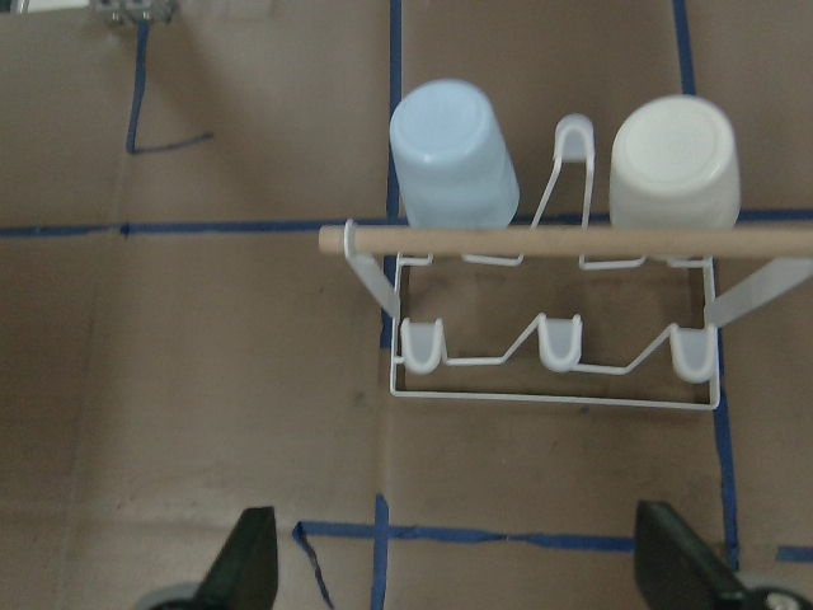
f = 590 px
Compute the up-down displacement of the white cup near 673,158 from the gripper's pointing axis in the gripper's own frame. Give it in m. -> Jog 0.117 metres up.
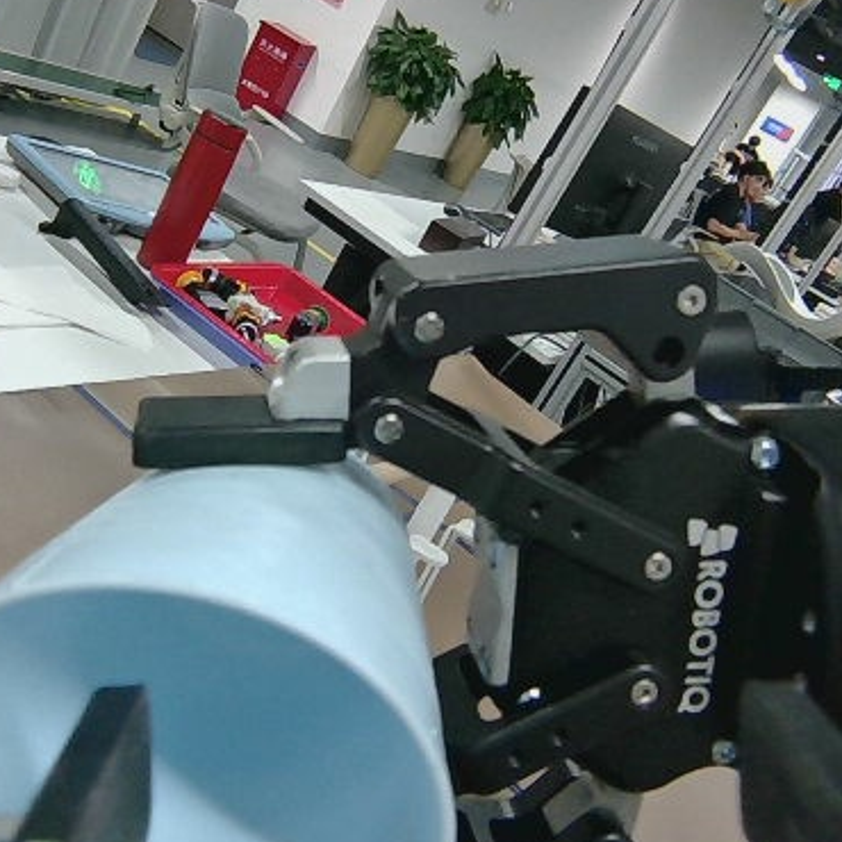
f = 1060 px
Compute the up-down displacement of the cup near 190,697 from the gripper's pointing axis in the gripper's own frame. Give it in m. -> Jog 0.008 metres up.
